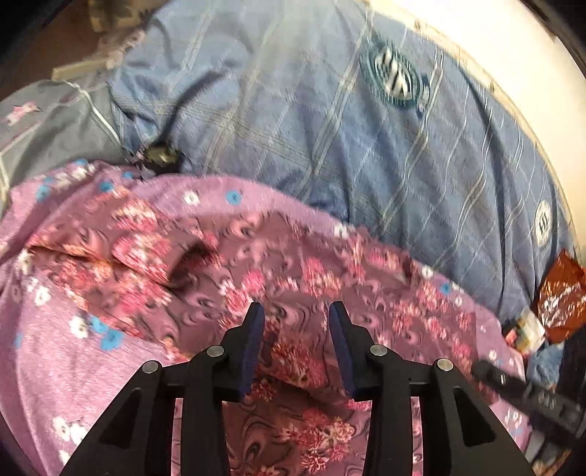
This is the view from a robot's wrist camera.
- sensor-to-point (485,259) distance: 26.6 centimeters
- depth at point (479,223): 25.3 centimeters
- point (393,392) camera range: 5.2 centimeters
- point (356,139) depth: 23.7 centimeters
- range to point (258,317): 10.2 centimeters
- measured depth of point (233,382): 6.3 centimeters
